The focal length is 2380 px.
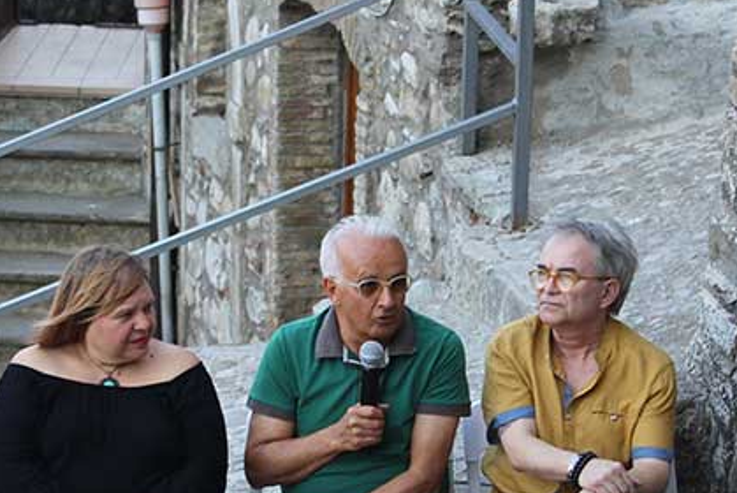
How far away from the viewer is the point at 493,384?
478cm

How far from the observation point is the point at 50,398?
465 cm

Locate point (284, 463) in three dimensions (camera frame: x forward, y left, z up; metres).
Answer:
(4.74, 0.17, -0.43)

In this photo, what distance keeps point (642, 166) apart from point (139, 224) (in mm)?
6311

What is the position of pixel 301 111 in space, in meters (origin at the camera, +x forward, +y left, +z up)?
(8.98, 0.25, 0.51)

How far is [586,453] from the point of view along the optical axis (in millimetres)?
4648

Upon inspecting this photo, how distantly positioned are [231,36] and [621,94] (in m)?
3.97

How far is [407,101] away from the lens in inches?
288

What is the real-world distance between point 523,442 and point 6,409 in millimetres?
1017

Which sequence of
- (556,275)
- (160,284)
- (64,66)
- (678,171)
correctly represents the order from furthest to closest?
(64,66) > (160,284) > (678,171) > (556,275)

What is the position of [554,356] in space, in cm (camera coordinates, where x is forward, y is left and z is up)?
(478, -37, -22)

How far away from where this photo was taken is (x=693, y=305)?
18.5ft

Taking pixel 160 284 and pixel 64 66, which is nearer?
pixel 160 284

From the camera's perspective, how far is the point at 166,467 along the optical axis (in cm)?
471

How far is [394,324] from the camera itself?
4.76 m

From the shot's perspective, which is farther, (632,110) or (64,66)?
(64,66)

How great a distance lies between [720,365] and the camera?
503cm

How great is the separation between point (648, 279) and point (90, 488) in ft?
5.69

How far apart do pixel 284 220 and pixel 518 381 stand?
4203 millimetres

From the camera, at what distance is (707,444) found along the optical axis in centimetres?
505

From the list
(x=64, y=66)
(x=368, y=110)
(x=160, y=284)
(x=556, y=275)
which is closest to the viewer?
(x=556, y=275)

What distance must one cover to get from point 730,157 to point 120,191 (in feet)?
25.7

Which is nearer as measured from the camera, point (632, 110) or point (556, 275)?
point (556, 275)
